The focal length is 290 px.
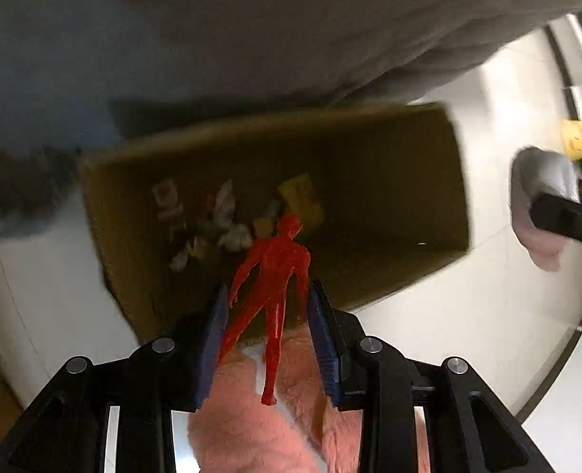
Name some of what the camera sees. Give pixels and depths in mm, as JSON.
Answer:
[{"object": "open cardboard box", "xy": [386, 178], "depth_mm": 446}, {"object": "pale floor", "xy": [505, 283], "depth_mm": 964}]

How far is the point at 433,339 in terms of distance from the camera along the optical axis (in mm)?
835

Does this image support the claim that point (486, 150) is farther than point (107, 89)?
Yes

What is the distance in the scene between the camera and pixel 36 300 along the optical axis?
1.532 feet

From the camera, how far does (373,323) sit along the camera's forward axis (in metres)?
0.736

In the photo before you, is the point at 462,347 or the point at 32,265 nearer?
the point at 32,265

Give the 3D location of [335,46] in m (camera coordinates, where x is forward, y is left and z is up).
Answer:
(0.177, -0.035, 0.135)

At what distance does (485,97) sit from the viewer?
844mm

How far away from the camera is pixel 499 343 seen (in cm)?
101.1

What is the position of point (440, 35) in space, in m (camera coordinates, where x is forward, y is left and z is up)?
(0.181, -0.131, 0.166)

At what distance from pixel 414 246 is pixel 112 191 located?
0.393 metres

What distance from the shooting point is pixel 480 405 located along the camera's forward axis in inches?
2.20

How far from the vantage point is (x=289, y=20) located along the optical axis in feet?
0.443

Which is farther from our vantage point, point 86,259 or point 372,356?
point 86,259

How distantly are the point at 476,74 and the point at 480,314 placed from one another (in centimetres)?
90.7

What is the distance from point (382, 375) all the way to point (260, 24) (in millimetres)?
174

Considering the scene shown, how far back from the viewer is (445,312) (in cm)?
83.8

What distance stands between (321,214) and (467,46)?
457 mm
